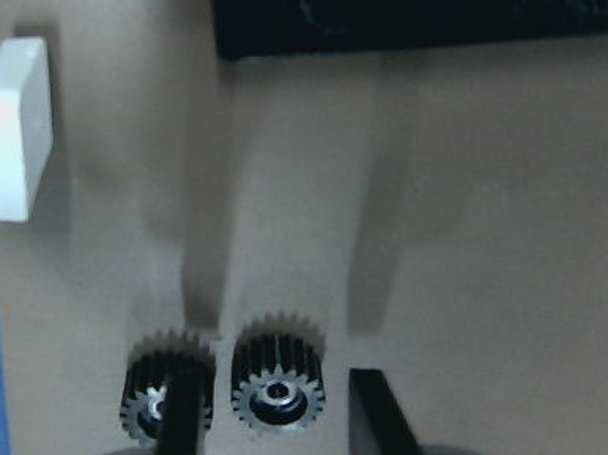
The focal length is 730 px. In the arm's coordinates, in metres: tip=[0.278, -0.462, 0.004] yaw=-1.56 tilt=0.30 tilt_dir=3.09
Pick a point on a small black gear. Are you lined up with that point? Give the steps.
Small black gear: at (279, 394)
Spot straight below the gripper: (273, 390)
Offset right in the picture ≈ 0.002 m
Offset up in the picture ≈ -0.002 m
Picture right, in the arm's axes = (cos(yaw), sin(yaw)) = (cos(-1.56), sin(-1.56)) = (0.011, -1.000)
Picture up, in the arm's axes = (-sin(yaw), cos(yaw)) = (1.000, 0.011)
Move = offset right × picture right + offset up × picture up = 0.002 × (0.011, -1.000) + (-0.002) × (1.000, 0.011) = (-0.002, -0.002) m
Target = tip + move = (0.278, -0.462) + (-0.002, -0.002) = (0.276, -0.464) m
Length of the move = √((-0.002)² + (-0.002)²) = 0.003 m
Lined up (within 0.02 m)? 0.003 < 0.02, so yes
